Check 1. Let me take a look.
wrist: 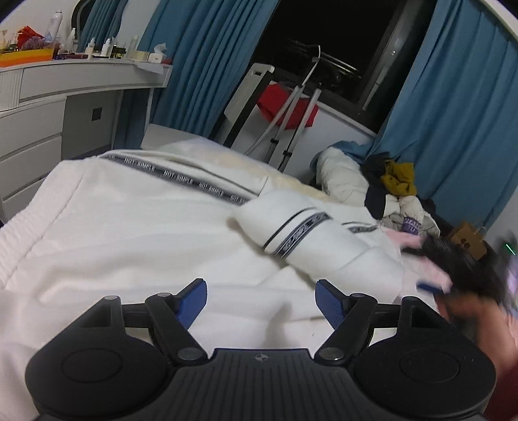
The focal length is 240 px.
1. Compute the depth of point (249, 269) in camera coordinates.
~0.306 metres
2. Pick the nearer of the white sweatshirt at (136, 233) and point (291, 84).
the white sweatshirt at (136, 233)
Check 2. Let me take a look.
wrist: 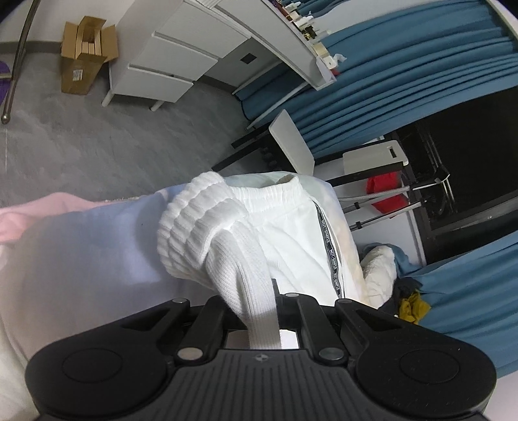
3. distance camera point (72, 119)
~0.747 metres
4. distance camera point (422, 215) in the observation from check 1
~1.123 metres
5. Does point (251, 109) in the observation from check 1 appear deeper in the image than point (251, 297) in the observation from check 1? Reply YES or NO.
YES
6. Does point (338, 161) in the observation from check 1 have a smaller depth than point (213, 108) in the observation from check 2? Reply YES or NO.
YES
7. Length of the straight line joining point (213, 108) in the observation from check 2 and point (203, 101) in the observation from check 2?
~0.100 metres
